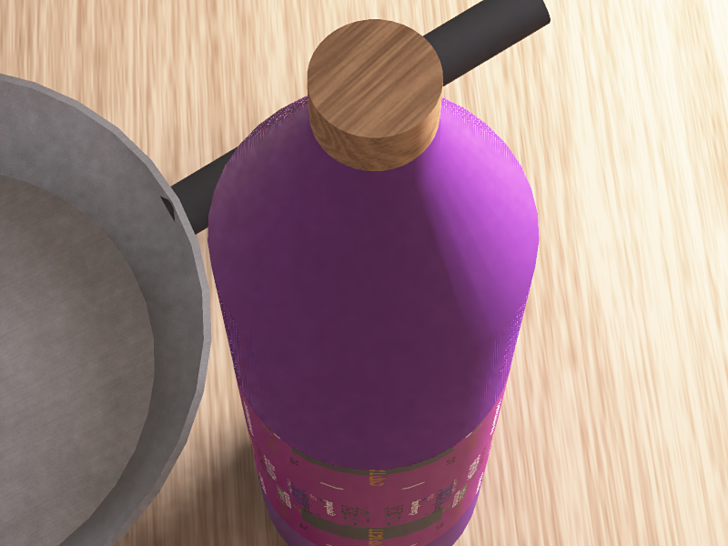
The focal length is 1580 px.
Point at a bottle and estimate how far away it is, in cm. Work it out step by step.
Location: (372, 294)
Opposite edges: (215, 282), (530, 282)
Size in the image = 530 - 215 = 315 px
Physical size ≈ 8.2 cm
Depth = focal length · physical size / size in the image = 1580 · 8.2 / 315 = 41.1 cm
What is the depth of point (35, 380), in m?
0.65
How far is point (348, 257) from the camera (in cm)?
37.7
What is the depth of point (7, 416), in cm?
63.9
